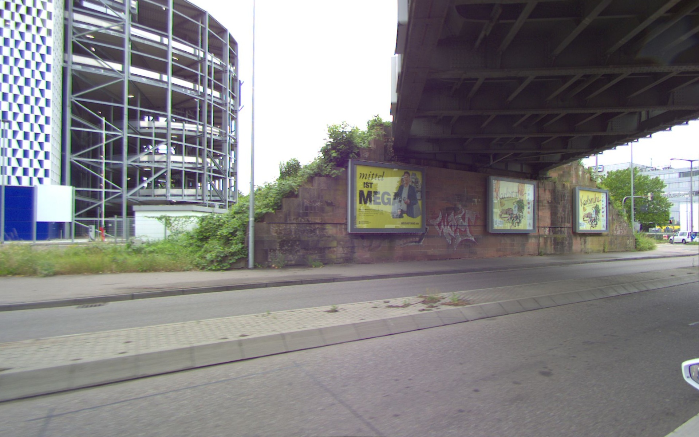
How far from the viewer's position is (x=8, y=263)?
10424mm

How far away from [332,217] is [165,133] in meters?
36.5

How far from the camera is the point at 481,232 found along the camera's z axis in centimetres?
1855

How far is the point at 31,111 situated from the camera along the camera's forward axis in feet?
104

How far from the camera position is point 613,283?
878 cm

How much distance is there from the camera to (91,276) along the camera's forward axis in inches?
402

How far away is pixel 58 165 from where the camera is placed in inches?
1407

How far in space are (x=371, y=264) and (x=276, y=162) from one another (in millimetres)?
5698

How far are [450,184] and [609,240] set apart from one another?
16.0m

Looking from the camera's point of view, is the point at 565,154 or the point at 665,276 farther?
the point at 565,154

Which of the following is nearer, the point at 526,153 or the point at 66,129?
the point at 526,153

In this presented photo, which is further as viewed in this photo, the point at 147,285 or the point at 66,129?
the point at 66,129

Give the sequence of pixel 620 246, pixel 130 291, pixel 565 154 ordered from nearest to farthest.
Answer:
pixel 130 291
pixel 565 154
pixel 620 246

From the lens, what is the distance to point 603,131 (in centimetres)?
1341

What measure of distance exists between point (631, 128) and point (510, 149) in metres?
4.49

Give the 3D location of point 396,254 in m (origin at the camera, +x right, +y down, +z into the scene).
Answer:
(1.92, 1.41, 15.58)

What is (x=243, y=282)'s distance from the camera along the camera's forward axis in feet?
31.0

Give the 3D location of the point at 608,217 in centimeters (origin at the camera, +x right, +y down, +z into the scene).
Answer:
(1831, -26, 2557)

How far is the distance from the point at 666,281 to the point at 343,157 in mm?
10796

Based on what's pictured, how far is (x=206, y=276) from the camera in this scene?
1053 cm

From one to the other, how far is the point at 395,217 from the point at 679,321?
1030 centimetres

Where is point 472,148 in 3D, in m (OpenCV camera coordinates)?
(5.70, -3.34, 17.06)

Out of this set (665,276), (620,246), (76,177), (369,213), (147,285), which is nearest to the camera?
(147,285)
